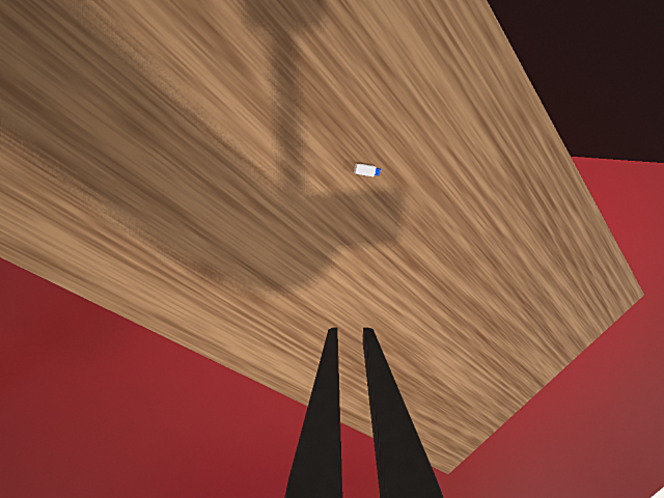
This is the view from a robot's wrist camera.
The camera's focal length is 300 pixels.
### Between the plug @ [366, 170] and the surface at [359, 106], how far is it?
6.6cm.

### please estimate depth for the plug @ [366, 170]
32.9cm.

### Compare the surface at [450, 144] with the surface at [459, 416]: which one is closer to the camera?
The surface at [450, 144].

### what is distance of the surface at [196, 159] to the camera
29.2cm.

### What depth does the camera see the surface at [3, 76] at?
23.8cm.

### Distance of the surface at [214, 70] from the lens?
27.0cm.

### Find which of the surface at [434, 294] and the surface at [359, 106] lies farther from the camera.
The surface at [434, 294].

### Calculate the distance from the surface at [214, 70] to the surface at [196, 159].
8.2cm.

